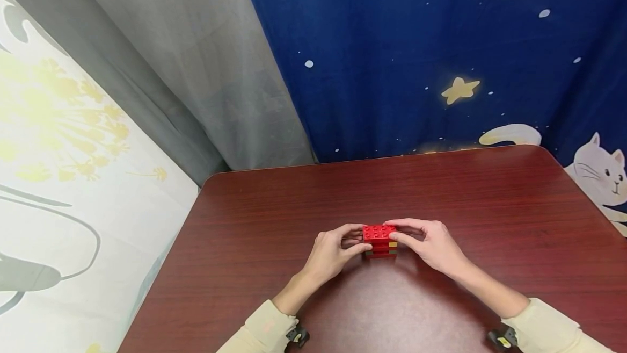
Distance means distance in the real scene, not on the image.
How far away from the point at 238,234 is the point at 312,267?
10.95 inches

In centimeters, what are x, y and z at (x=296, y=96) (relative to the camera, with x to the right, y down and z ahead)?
(-4.0, -21.0, 60.4)

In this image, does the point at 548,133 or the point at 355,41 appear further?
the point at 548,133

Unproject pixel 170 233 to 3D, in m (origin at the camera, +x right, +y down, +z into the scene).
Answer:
(-0.376, 0.167, 0.687)

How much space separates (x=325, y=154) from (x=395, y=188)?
9.13 inches

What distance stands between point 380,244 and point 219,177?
1.916ft

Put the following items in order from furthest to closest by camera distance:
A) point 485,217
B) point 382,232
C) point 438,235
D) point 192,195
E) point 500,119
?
point 192,195
point 500,119
point 485,217
point 382,232
point 438,235

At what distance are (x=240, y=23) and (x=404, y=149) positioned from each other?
0.518 m

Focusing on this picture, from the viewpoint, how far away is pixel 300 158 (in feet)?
2.531

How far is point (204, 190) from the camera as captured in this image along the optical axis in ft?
2.644

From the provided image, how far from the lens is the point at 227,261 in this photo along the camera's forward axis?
0.598 m

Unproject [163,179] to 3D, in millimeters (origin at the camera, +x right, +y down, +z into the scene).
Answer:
(-391, 8, 686)

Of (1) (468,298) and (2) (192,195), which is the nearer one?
(1) (468,298)

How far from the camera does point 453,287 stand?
1.517 ft

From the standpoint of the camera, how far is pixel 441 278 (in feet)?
1.562

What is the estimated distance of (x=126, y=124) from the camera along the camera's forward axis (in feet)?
1.994

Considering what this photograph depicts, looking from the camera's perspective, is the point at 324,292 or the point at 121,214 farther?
the point at 121,214

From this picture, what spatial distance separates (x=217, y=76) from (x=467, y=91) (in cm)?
57.0

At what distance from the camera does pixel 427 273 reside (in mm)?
489

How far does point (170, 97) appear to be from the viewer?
2.575 ft

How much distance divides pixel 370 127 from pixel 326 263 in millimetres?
407

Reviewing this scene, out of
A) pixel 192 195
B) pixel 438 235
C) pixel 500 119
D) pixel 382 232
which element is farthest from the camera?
pixel 192 195

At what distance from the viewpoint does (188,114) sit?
82.3 cm
